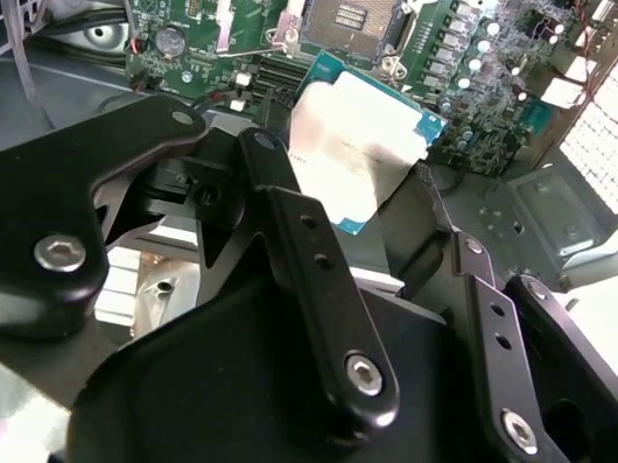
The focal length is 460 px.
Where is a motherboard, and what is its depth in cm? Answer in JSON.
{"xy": [468, 5], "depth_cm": 30.1}
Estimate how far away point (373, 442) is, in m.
0.064
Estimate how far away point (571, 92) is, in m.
0.305
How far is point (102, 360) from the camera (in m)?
0.064
